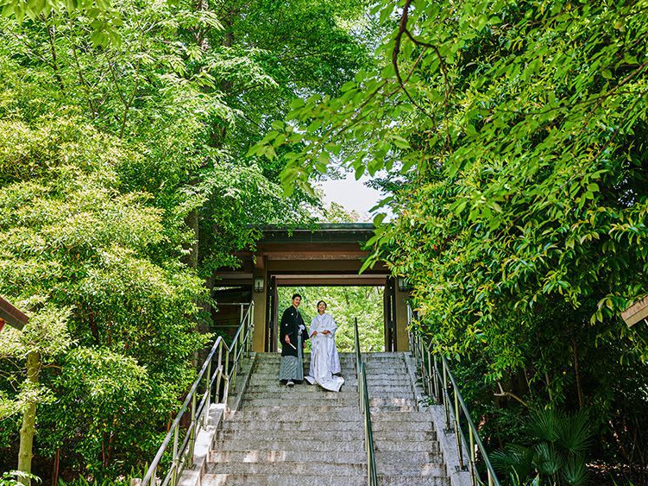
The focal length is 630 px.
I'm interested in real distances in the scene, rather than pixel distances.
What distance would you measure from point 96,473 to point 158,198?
3798 mm

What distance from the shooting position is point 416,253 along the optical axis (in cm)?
708

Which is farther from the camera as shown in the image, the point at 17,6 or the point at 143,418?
the point at 143,418

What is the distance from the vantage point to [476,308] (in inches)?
238

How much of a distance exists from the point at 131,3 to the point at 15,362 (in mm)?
4933

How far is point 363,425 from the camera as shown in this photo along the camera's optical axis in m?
8.63

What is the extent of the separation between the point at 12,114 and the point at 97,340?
305 cm

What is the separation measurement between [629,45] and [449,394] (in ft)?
20.3

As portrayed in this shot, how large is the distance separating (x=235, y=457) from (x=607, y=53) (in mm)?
6177

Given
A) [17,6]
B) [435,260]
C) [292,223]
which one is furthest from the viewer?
[292,223]

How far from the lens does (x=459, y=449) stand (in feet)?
24.5

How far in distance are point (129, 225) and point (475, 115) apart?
4575 millimetres

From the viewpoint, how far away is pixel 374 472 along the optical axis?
624 cm

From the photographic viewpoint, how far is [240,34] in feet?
39.5

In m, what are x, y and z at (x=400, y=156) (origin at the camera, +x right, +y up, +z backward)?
(0.48, 0.54, -3.93)

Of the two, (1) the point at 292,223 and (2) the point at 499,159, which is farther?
(1) the point at 292,223

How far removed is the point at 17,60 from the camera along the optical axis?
854cm

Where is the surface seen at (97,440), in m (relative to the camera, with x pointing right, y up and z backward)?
(-2.56, -2.23, -7.11)

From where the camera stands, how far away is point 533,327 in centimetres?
689

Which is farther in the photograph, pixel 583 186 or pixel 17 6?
pixel 583 186

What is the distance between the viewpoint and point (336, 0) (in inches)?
450

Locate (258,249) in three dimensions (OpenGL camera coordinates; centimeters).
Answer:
(-139, -13, -1330)

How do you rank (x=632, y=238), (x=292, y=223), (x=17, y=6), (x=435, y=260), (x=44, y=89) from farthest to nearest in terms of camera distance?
(x=292, y=223), (x=44, y=89), (x=435, y=260), (x=632, y=238), (x=17, y=6)
